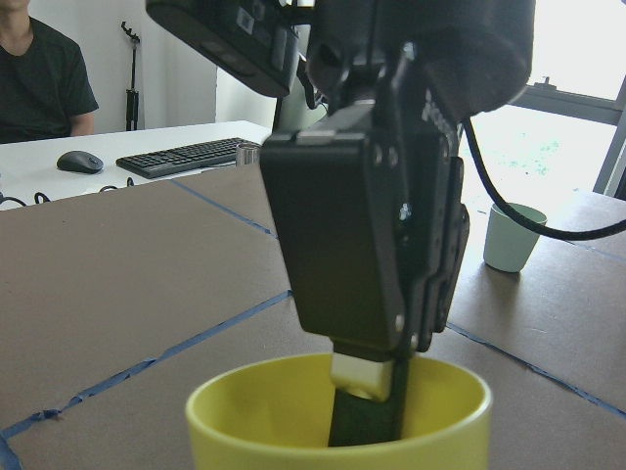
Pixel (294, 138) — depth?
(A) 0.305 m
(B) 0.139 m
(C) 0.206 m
B
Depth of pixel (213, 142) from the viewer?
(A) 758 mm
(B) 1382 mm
B
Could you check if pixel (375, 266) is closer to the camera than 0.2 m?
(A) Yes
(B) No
A
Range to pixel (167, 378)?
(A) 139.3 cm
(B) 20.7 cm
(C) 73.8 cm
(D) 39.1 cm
D
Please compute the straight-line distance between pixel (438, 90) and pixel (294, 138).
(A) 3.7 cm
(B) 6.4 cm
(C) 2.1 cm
B
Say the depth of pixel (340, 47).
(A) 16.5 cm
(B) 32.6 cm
A
